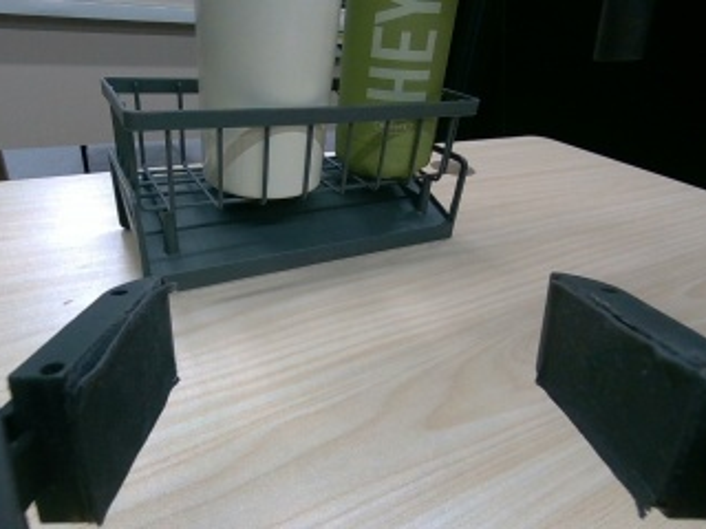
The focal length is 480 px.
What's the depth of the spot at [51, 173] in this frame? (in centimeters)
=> 200.8
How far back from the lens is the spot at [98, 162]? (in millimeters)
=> 2091
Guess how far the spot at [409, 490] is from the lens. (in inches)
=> 7.2
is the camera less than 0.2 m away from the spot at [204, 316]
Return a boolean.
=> false
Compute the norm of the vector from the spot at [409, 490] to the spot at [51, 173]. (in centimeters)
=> 231.9
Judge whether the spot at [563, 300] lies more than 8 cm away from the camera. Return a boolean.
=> true
